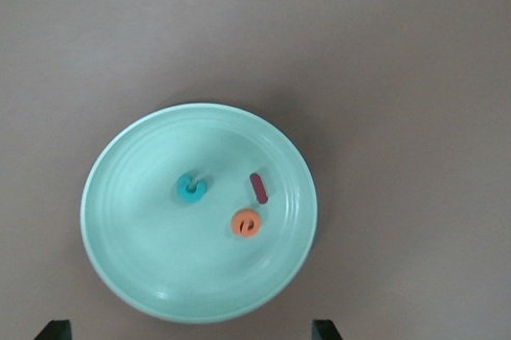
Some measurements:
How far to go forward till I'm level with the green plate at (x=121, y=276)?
18.8cm
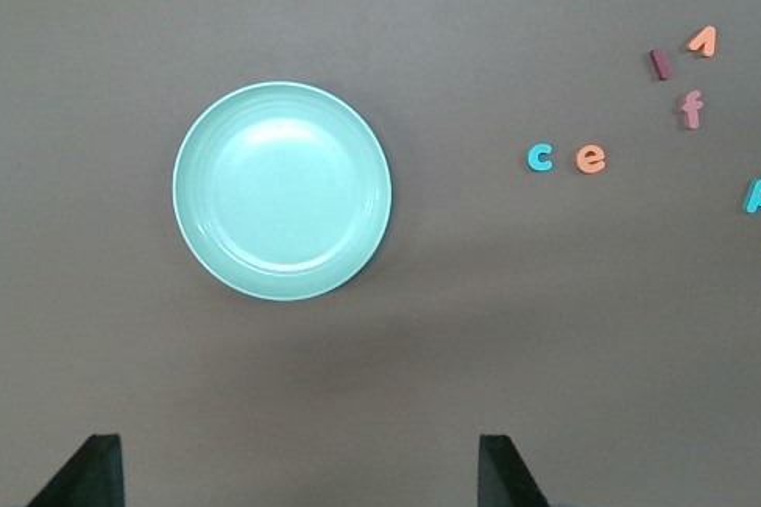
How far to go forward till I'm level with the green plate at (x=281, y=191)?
40.2cm
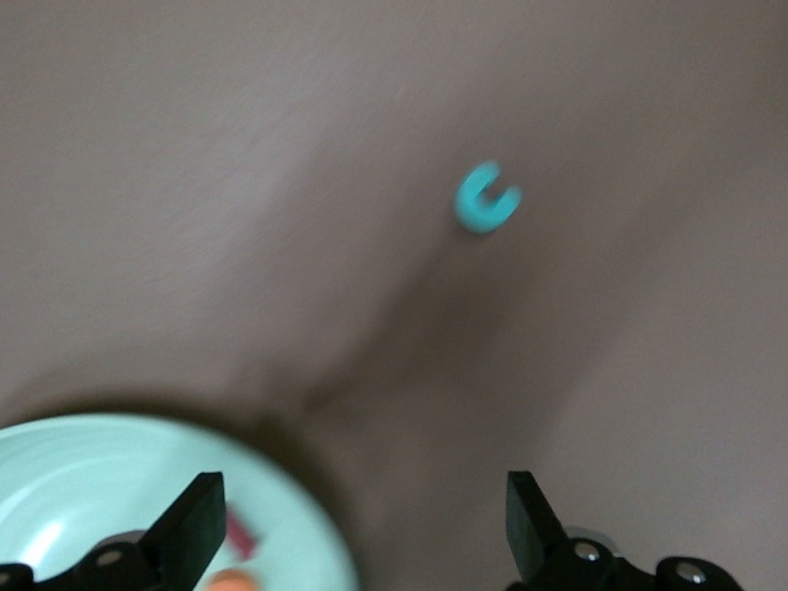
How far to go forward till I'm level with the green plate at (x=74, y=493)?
3.2cm
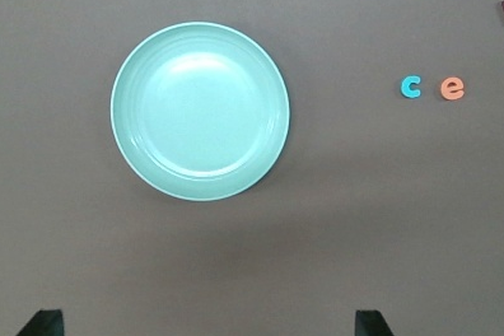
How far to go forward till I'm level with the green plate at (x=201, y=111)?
40.1cm
